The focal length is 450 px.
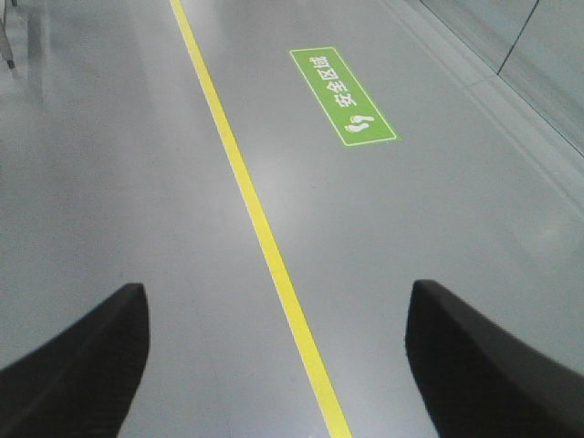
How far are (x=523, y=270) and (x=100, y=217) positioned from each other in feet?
4.67

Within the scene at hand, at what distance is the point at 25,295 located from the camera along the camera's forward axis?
4.172ft

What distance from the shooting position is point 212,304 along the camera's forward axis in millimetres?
1314

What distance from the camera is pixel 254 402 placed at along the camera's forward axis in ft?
3.77

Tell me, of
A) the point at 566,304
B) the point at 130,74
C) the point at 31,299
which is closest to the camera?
the point at 31,299

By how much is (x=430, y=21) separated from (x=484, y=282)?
182.5 cm

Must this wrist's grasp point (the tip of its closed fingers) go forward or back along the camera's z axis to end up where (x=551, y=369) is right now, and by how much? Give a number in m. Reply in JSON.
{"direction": "back", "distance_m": 0.039}

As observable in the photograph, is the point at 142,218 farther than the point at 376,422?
Yes

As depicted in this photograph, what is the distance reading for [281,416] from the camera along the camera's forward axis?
113.6 cm

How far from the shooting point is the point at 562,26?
2.03 metres

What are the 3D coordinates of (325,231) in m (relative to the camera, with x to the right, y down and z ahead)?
(0.151, 0.111, 1.542)

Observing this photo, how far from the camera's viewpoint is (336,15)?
2.60 meters

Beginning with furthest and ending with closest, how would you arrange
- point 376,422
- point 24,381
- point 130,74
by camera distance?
1. point 130,74
2. point 376,422
3. point 24,381

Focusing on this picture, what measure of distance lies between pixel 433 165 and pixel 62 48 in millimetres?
1722

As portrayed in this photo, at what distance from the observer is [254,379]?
3.901 feet

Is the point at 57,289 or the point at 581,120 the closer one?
the point at 57,289

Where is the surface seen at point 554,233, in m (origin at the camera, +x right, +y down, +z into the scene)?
(1.010, 0.126, 1.677)

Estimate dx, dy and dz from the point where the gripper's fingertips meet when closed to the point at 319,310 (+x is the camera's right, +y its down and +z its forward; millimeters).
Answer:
(115, 303, 1220)

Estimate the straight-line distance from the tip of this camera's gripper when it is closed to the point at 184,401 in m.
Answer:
1.15

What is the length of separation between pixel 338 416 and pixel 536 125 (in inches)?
66.75

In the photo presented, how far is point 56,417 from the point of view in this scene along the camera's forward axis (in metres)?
0.07

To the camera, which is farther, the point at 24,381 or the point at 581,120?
the point at 581,120

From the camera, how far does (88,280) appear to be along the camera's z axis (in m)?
1.32

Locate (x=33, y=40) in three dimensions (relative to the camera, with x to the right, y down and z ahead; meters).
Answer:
(-1.137, -0.728, 2.083)

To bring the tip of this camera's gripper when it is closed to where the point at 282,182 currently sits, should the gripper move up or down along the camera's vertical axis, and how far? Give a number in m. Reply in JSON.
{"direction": "up", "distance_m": 0.090}

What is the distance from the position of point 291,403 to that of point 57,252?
32.34 inches
